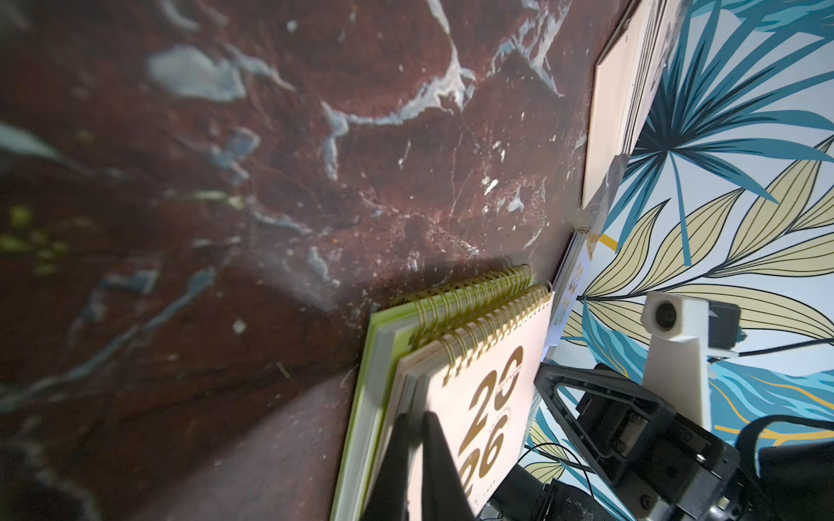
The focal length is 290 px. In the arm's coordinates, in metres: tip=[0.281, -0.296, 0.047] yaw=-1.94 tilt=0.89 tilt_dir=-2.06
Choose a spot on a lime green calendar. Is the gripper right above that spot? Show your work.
Lime green calendar: at (360, 429)
Spot straight below the gripper: (416, 424)
Offset right in the image ≈ -0.009 m
Offset up in the image ≈ -0.010 m
Image right, in the arm's axes = (cos(yaw), sin(yaw)) = (cos(-1.94), sin(-1.94)) = (-0.361, -0.933)
Image up, in the arm's axes = (-sin(yaw), cos(yaw)) = (0.933, -0.361)
Move = offset right × image right + offset up × image up = -0.009 × (-0.361, -0.933) + (-0.010) × (0.933, -0.361) = (-0.006, 0.012) m
Goal = tip + move = (0.281, -0.296) + (-0.006, 0.012) = (0.275, -0.284) m
Distance to move = √((-0.006)² + 0.012²) = 0.013 m
Lined up (within 0.02 m)? 0.013 < 0.02, so yes
